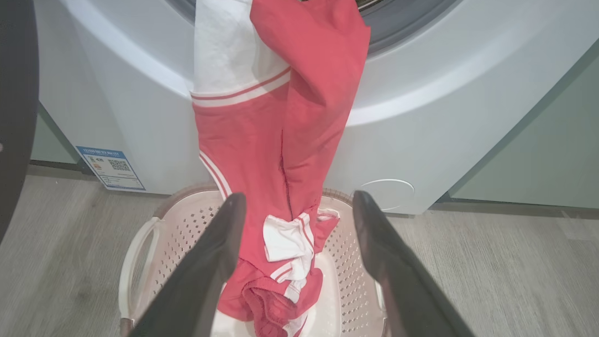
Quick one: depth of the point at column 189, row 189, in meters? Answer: 0.389 meters.
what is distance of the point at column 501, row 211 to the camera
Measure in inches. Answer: 25.5 inches.
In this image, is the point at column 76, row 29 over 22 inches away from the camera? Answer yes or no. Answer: No.
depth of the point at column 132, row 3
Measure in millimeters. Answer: 273 millimeters.
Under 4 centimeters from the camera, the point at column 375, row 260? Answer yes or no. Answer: No.
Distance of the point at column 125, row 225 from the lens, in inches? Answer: 20.0 inches.
